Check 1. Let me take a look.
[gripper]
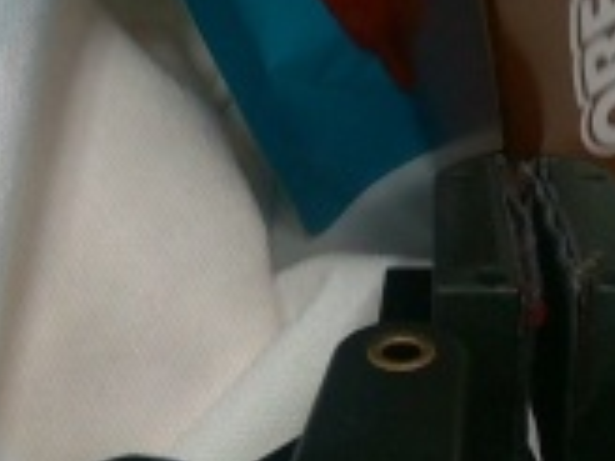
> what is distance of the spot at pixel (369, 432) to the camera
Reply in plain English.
In camera coordinates, the spot at pixel (369, 432) has a depth of 6.3 cm.
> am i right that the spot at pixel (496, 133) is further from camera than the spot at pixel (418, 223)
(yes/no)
No.
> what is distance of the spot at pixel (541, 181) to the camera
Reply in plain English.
Looking through the camera, the spot at pixel (541, 181) is about 9.2 cm away.
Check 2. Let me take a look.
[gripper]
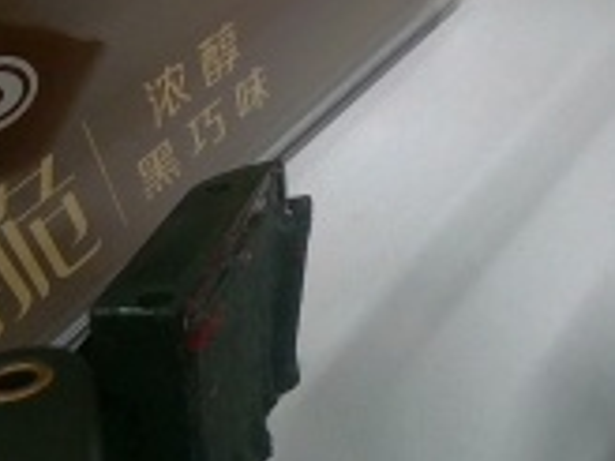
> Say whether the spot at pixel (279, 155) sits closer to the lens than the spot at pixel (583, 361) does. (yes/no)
No.
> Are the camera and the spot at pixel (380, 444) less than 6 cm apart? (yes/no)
No.
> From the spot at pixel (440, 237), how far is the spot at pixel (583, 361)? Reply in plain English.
The distance separating the spot at pixel (440, 237) and the spot at pixel (583, 361) is roughly 2.9 cm.
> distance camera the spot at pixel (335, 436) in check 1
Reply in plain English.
Seen from the camera, the spot at pixel (335, 436) in check 1 lies at a depth of 6.3 cm.
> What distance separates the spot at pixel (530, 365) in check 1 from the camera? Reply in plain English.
Seen from the camera, the spot at pixel (530, 365) in check 1 lies at a depth of 8.2 cm.
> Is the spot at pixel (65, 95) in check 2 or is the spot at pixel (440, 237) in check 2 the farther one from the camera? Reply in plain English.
Looking at the spot at pixel (65, 95) in check 2 and the spot at pixel (440, 237) in check 2, the one further back is the spot at pixel (440, 237) in check 2.
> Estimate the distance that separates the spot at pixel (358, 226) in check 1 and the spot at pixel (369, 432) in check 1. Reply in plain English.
The spot at pixel (358, 226) in check 1 and the spot at pixel (369, 432) in check 1 are 11.4 cm apart.
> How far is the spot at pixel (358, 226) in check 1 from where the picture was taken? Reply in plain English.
The photo places the spot at pixel (358, 226) in check 1 at a depth of 17.6 cm.
